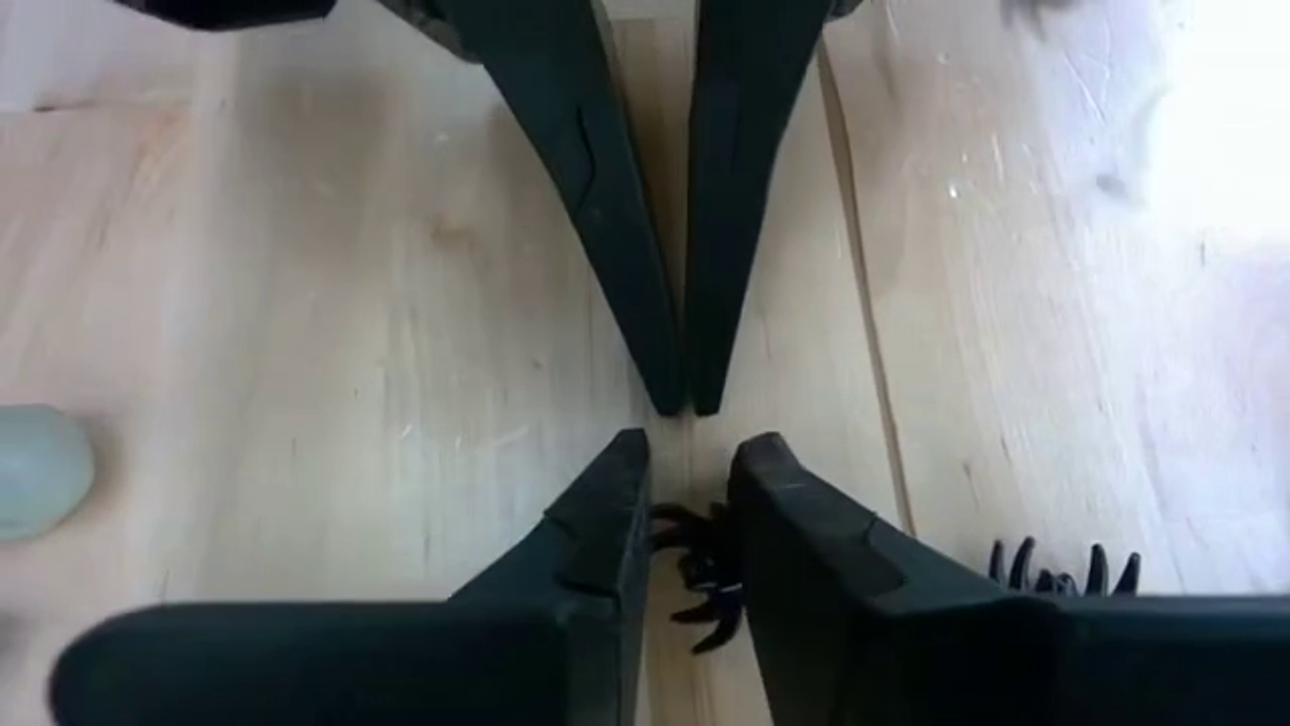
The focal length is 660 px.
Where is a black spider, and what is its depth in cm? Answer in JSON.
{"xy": [696, 533], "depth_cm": 10.3}
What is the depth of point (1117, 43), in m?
0.118
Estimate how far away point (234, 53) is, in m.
0.129
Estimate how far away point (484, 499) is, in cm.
10.6
